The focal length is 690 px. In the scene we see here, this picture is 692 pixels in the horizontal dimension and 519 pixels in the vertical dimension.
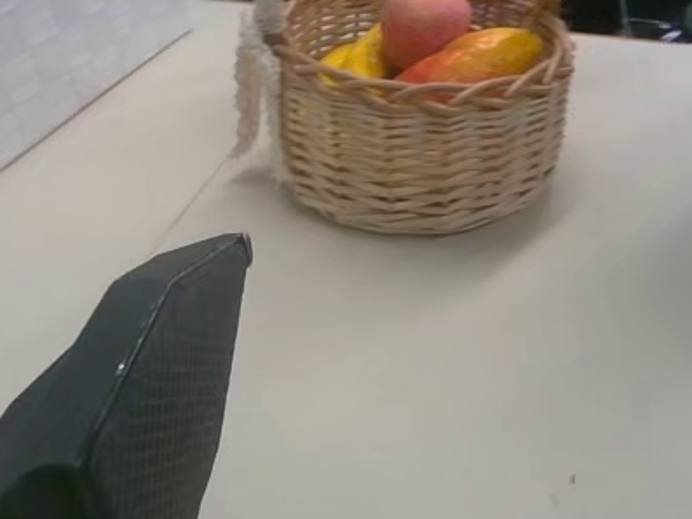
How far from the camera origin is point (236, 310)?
0.10 meters

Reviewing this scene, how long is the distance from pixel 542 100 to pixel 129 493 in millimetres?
360

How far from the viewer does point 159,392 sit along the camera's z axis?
7.1 centimetres

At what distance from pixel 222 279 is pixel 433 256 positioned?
33.8 centimetres

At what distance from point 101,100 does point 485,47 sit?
1.189 feet

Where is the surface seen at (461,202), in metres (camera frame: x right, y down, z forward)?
(0.068, -0.034, 0.408)

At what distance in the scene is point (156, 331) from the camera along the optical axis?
71mm

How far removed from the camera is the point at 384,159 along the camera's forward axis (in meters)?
0.39

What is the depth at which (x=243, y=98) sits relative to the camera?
45.3 centimetres

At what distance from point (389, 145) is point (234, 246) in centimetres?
29.0

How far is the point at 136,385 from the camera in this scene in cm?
6.6

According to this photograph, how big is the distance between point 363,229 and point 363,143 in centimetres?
7.5

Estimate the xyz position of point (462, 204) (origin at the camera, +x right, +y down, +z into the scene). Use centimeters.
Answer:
(6.9, -3.3, 40.9)

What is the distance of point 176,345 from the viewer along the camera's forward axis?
75 millimetres

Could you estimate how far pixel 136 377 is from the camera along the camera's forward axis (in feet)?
0.22

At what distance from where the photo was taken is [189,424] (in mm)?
77

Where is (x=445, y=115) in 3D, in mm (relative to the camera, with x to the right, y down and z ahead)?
(52, -76, 359)
